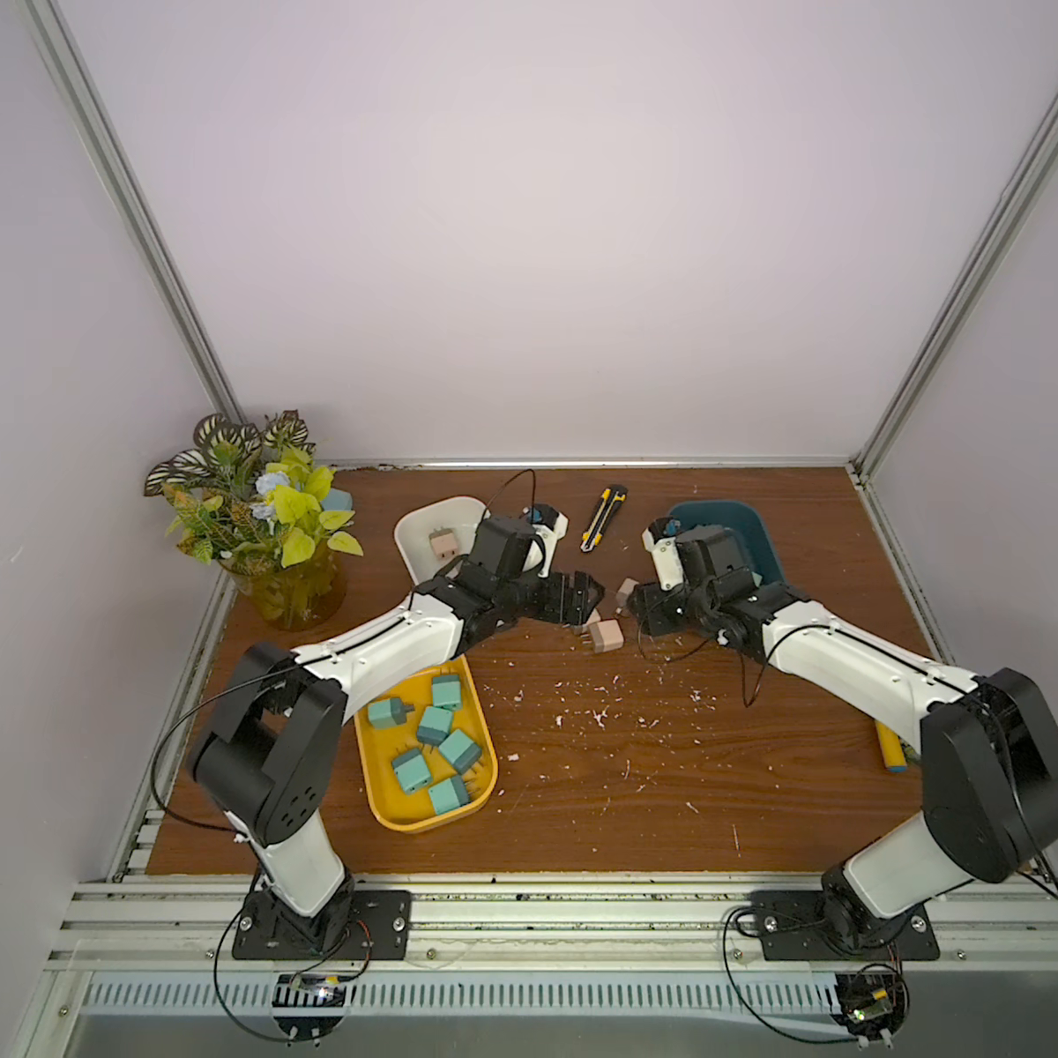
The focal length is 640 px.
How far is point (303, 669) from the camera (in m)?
0.50
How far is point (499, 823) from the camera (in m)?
0.83
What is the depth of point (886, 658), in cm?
53.2
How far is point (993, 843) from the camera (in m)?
0.44
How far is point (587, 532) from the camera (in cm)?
111.7
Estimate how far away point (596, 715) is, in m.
0.92
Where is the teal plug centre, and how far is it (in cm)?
(435, 724), 88.7 cm
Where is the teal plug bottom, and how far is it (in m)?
(460, 751), 0.853 m
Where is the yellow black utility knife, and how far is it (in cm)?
(611, 498), 116.1 cm
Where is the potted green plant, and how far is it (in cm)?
(257, 502), 84.8 cm
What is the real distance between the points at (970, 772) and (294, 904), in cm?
58.8
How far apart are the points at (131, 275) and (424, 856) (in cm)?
89.7
